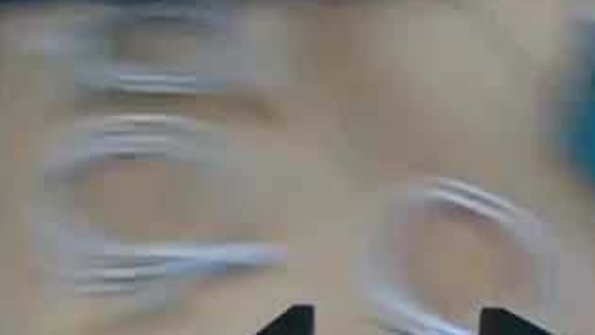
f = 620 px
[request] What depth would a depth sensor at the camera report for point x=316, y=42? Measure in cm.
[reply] 60.3cm
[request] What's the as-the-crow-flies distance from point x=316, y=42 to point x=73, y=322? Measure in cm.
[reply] 34.5cm
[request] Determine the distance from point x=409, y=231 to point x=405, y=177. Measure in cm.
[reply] 5.4cm
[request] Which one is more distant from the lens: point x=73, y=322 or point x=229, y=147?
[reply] point x=229, y=147
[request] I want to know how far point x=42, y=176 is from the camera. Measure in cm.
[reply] 46.3cm
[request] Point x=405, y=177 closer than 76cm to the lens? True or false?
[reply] true
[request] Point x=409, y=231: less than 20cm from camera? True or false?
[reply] false
